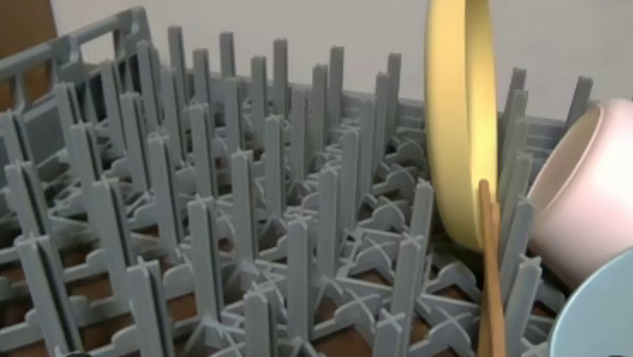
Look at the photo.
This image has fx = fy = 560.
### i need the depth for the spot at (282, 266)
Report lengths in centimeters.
~35.4 cm

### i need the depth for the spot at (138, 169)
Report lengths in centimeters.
~44.6 cm

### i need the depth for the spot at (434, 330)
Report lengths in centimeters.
~30.4 cm

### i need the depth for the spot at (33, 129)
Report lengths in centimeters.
~44.3 cm

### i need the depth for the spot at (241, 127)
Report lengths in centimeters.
~52.0 cm

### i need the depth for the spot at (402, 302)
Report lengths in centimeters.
~26.5 cm

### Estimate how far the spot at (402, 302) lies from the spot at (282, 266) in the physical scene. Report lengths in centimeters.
~10.9 cm

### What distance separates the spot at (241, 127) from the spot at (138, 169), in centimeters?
~11.0 cm

